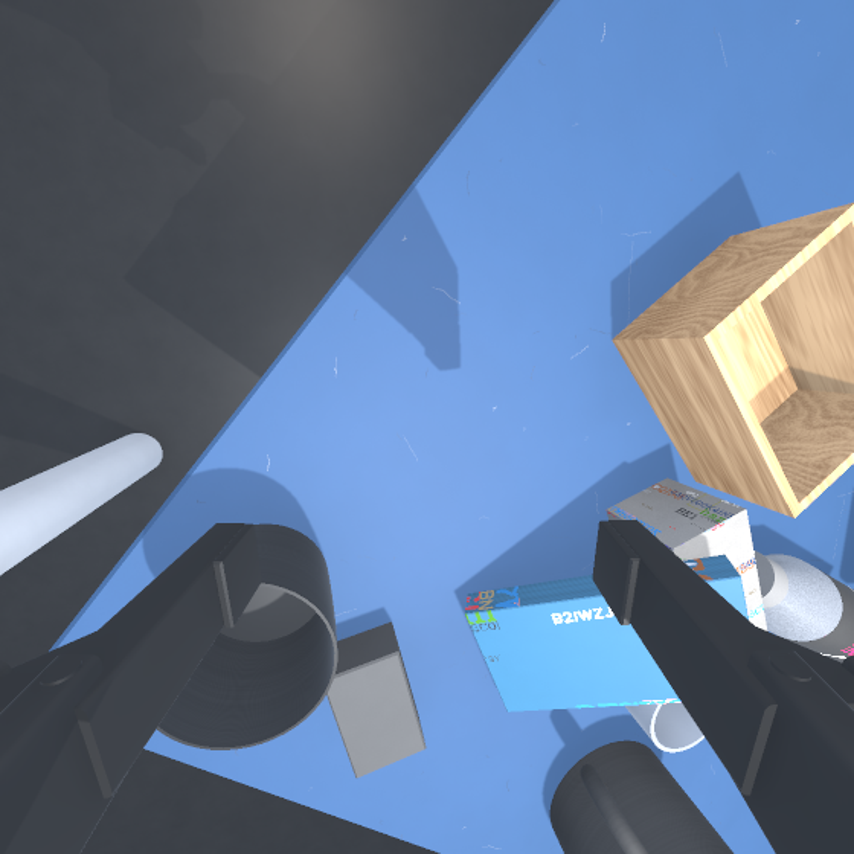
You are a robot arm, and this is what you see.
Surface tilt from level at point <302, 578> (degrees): 88 degrees
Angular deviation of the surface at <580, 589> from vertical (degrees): 0 degrees
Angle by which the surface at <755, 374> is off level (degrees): 0 degrees
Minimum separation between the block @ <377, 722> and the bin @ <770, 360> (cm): 18cm
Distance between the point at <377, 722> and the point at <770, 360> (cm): 29cm
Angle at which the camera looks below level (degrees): 72 degrees
